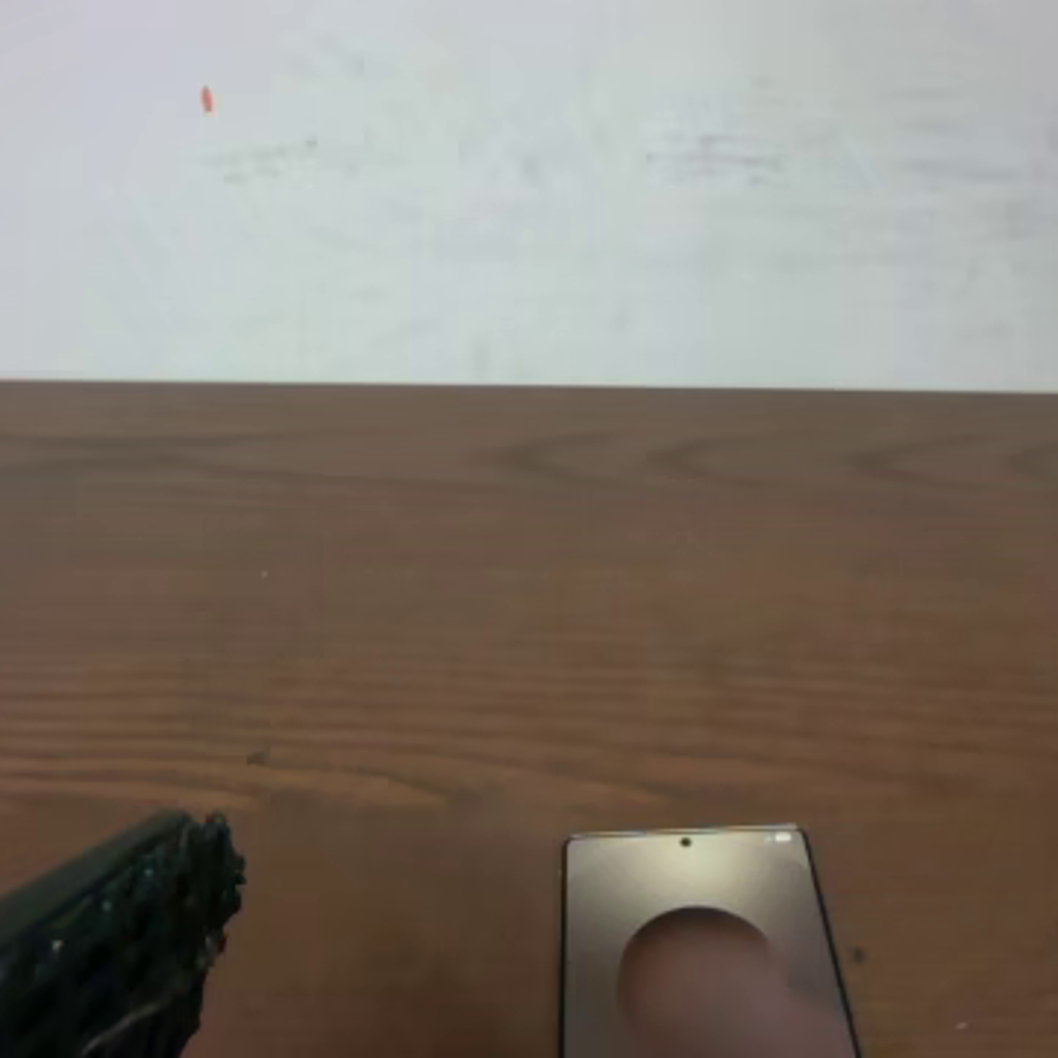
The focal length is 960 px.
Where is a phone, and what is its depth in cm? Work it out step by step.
Pixel: (700, 974)
Endpoints: (562, 941), (833, 941)
Size in the image = 833 − 562 = 271 px
Actual size ≈ 7.8 cm
Distance = focal length × actual size / size in the image = 960 × 7.8 / 271 = 27.6 cm
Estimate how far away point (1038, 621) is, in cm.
41.7
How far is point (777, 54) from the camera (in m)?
0.53
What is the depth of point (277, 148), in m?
0.53
